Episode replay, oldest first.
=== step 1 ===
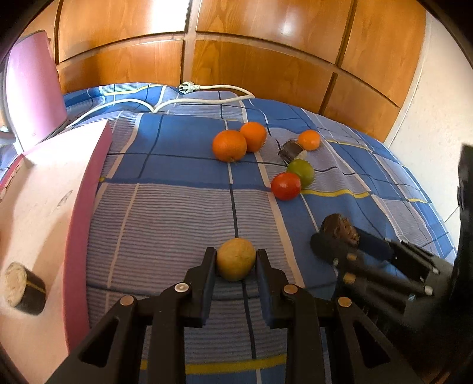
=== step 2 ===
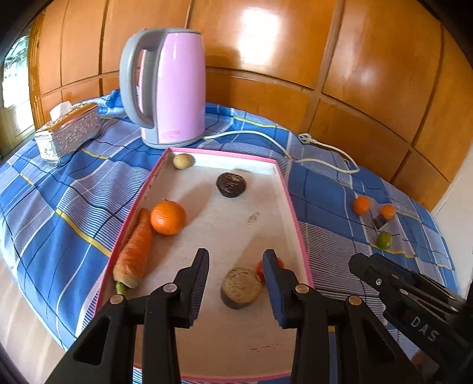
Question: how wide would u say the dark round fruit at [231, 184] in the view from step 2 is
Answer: Probably around 4.3 centimetres.

